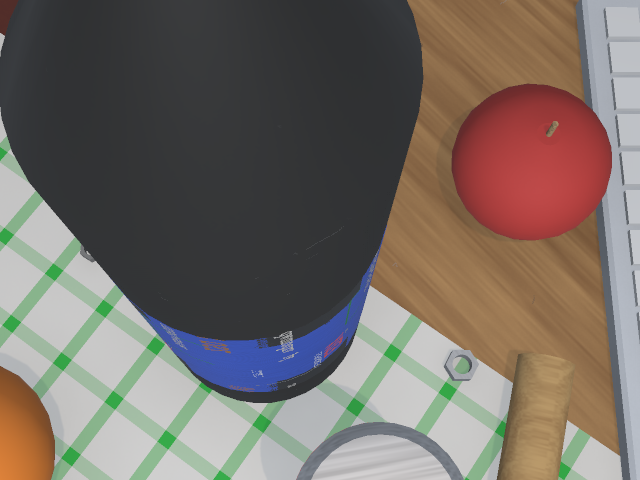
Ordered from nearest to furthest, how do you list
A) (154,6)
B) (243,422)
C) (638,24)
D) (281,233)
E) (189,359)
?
(154,6), (281,233), (189,359), (243,422), (638,24)

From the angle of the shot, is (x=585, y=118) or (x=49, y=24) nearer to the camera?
(x=49, y=24)

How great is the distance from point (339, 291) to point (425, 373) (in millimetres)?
175

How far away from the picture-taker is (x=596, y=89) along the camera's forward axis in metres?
0.430

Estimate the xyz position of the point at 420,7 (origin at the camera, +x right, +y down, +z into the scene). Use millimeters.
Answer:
(51, -118, 457)

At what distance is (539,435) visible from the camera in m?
0.369

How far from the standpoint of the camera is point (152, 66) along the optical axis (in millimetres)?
141

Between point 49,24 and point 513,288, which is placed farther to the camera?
point 513,288

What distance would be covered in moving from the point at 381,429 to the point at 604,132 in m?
0.187

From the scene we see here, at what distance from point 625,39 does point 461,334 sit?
0.547ft

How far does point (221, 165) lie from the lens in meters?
0.155

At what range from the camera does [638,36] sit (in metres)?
0.435

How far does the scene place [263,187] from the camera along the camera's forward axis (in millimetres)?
161

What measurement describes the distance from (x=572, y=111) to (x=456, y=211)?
0.251 ft

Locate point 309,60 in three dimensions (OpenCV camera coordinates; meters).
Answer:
(-0.002, -0.030, 0.150)

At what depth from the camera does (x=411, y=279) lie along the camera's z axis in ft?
1.365

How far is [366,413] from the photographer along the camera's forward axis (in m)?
0.396
